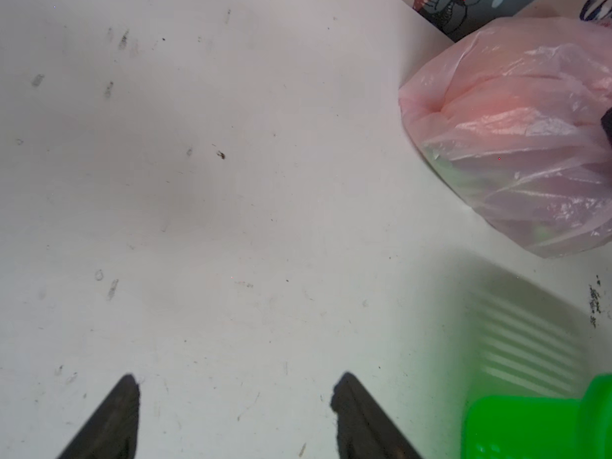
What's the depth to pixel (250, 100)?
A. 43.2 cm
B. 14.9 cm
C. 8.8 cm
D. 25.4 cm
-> D.
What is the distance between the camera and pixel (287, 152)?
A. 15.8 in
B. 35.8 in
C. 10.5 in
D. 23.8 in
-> C.
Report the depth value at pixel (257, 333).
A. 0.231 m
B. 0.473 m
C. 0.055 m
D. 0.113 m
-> A.
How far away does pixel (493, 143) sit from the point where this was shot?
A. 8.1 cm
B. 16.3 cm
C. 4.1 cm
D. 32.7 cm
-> D.
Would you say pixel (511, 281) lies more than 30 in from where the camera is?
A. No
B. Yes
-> A.
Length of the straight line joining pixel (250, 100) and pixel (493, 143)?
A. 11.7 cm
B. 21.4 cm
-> B.
